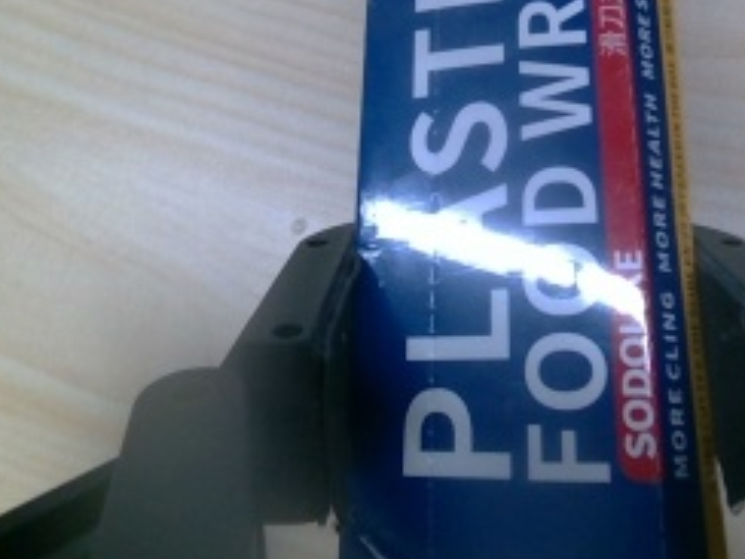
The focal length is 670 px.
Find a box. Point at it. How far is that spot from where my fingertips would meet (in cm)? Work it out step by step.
Where the fingertips would meet: pixel (509, 273), depth ~ 11.2 cm
Box: pixel (532, 493), depth ~ 6.7 cm
Ahead = object depth - fingertip depth = 6.7 - 11.2 = -4.5 cm
Right of the fingertips ~ -0.1 cm
Down from the fingertips ~ 2.0 cm
Distance = sqrt(ahead**2 + right**2 + down**2) = sqrt((-4.5)**2 + (-0.1)**2 + 2.0**2) = 4.9 cm
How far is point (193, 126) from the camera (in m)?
0.16
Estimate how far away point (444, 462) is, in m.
0.07
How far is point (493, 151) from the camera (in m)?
0.08
